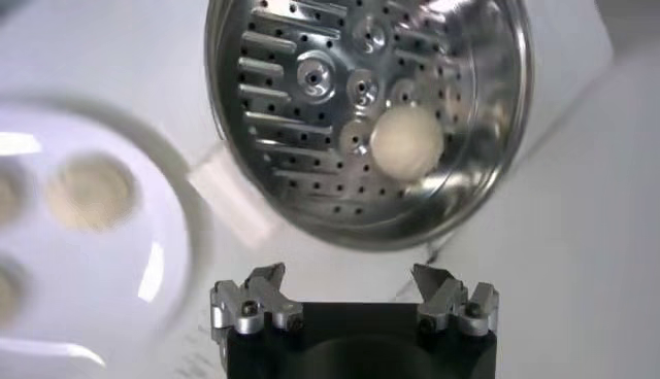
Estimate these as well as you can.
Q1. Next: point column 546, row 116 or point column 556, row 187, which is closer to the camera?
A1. point column 556, row 187

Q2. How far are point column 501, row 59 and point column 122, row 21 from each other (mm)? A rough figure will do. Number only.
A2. 436

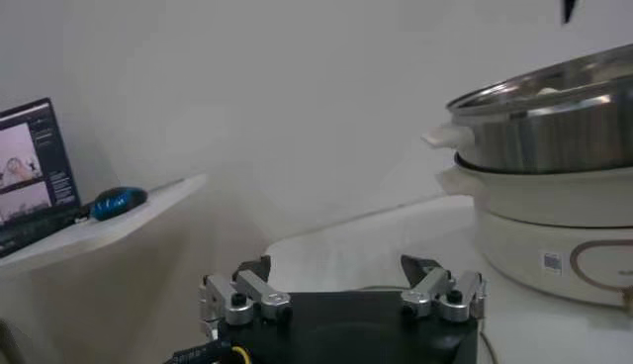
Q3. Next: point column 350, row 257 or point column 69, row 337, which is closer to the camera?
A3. point column 350, row 257

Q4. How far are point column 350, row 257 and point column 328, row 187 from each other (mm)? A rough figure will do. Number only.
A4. 205

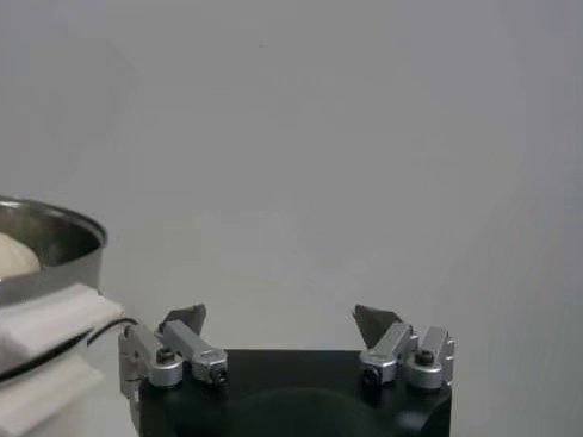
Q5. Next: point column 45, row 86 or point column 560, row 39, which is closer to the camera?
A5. point column 560, row 39

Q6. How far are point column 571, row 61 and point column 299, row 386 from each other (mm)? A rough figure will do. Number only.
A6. 470

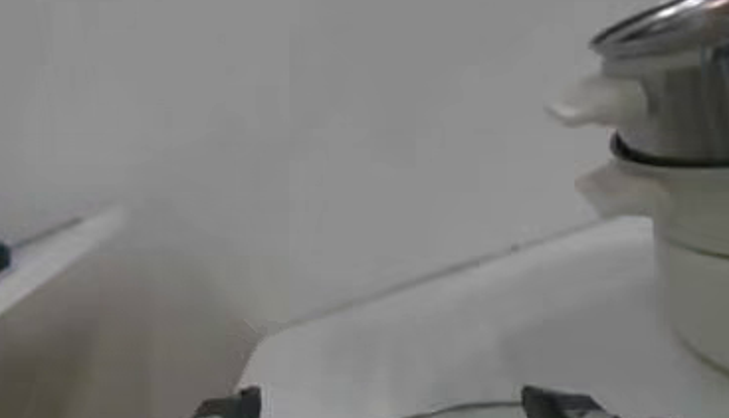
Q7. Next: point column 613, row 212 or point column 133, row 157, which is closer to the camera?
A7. point column 613, row 212

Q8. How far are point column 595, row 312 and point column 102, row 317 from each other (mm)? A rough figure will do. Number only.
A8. 571

